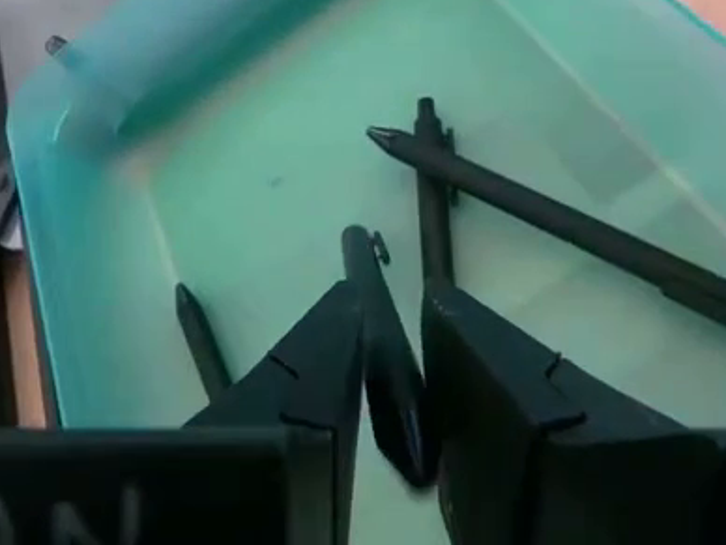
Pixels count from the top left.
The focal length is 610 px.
**Question:** Along the gripper's forward direction, how far do the fingertips have left to the pen @ column 723, row 300 (inches)? Return JSON.
**Answer:** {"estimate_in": 1.7}

**Question:** Could you work out how far sideways the hand must move to line up with the pen @ column 723, row 300 (inches)? Return JSON. Count right as positive.
**Answer:** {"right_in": 3.6}

